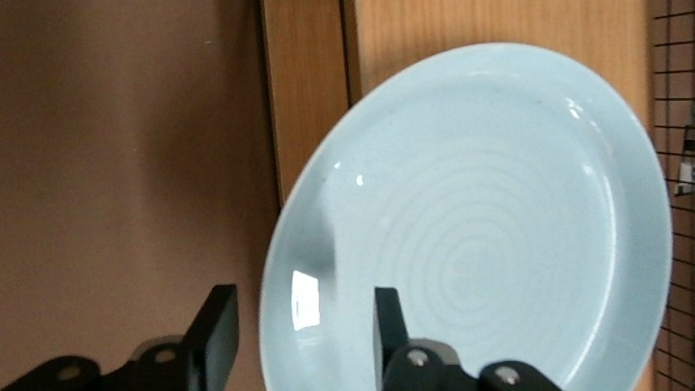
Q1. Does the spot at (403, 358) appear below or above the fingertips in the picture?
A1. below

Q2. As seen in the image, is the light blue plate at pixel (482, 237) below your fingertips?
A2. no

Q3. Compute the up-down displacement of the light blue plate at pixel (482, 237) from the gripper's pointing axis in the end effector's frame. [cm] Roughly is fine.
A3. 1 cm up

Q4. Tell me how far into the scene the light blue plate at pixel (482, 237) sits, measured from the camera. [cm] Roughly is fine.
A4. 21 cm

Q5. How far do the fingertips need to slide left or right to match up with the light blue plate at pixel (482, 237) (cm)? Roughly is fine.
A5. 7 cm to the right

